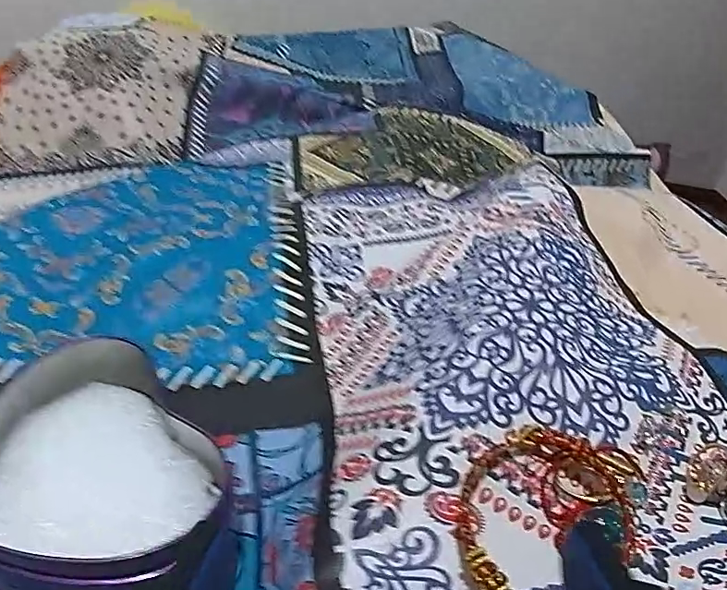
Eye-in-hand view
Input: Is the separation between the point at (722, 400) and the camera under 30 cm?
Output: Yes.
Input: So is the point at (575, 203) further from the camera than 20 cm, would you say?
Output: Yes.
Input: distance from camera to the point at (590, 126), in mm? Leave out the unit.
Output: 689
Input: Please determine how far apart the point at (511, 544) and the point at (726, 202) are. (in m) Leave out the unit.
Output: 2.39
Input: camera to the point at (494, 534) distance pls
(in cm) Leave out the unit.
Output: 14
